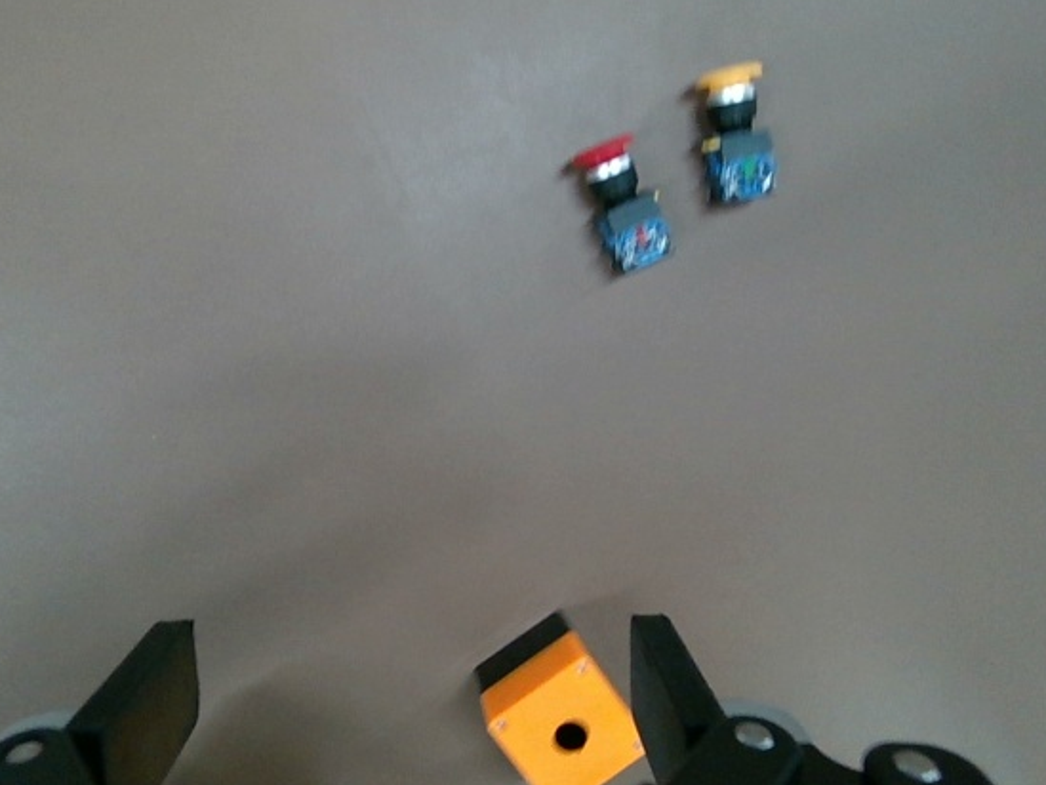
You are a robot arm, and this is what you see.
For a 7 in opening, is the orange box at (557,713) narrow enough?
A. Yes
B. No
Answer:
A. Yes
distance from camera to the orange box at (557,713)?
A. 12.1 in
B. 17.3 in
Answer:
B. 17.3 in
